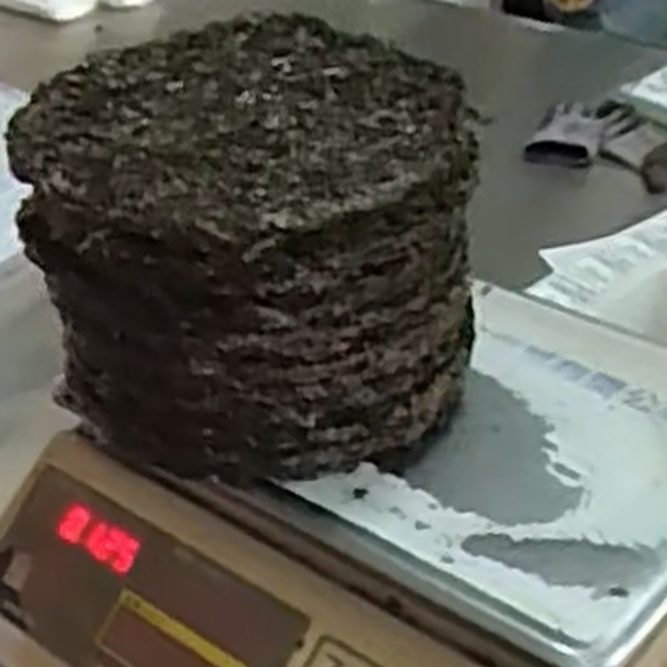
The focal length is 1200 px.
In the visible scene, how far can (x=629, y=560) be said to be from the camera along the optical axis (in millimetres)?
524

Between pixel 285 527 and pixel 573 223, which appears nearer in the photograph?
pixel 285 527

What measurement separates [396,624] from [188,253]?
0.615 ft

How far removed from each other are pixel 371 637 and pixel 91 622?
150 mm

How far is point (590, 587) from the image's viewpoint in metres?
0.505

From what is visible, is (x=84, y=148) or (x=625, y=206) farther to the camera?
(x=625, y=206)

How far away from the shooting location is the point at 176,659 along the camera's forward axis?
0.561 meters

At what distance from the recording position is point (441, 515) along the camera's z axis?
1.789 ft

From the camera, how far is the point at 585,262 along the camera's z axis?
4.283 feet

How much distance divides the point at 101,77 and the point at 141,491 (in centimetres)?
21.0

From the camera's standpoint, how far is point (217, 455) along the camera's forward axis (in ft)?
1.799

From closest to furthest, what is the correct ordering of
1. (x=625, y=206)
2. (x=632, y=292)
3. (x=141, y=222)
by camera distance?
1. (x=141, y=222)
2. (x=632, y=292)
3. (x=625, y=206)

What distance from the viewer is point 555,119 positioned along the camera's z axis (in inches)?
62.87

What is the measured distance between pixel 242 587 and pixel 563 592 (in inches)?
5.98

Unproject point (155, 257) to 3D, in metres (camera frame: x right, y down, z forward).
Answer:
(-0.075, -0.032, 0.505)

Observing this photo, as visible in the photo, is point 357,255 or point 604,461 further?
point 604,461

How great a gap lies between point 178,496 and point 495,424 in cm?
16.3

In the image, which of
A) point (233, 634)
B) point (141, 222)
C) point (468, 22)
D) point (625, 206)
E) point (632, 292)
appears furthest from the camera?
point (468, 22)

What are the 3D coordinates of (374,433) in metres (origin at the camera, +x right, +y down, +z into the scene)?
(0.019, 0.047, 0.567)

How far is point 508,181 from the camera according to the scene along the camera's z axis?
1546 millimetres

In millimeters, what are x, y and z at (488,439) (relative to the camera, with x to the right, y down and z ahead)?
(77, 53, 602)

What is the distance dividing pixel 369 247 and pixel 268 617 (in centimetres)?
17.7

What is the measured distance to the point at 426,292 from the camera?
1.809ft
